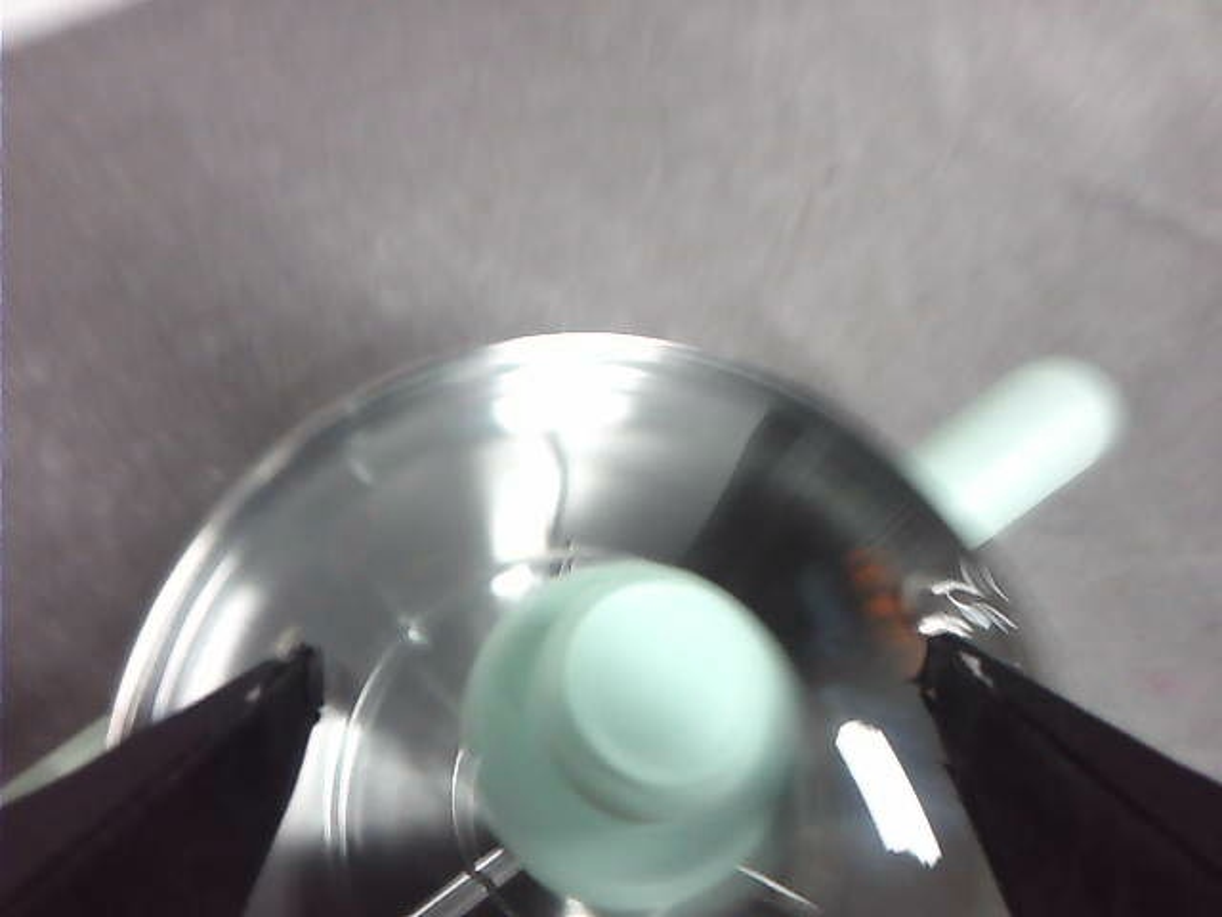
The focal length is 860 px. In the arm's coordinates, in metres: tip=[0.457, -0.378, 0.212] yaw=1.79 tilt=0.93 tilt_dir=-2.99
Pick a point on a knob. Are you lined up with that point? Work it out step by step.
Knob: pixel (632, 736)
Where the gripper would land if lowered vertically: (632, 668)
Gap right in the image ≈ -0.001 m
Gap up in the image ≈ -0.013 m
Image right, in the arm's axes = (cos(yaw), sin(yaw)) = (cos(1.79), sin(1.79)) = (-0.217, 0.976)
Image up, in the arm's axes = (-sin(yaw), cos(yaw)) = (-0.976, -0.217)
Move = gap right × image right + gap up × image up = -0.001 × (-0.217, 0.976) + (-0.013) × (-0.976, -0.217) = (0.013, 0.002) m
Goal = tip + move = (0.457, -0.378) + (0.013, 0.002) = (0.470, -0.376) m
Distance to move = √(0.013² + 0.002²) = 0.013 m
Lined up (within 0.02 m)? 0.013 < 0.02, so yes
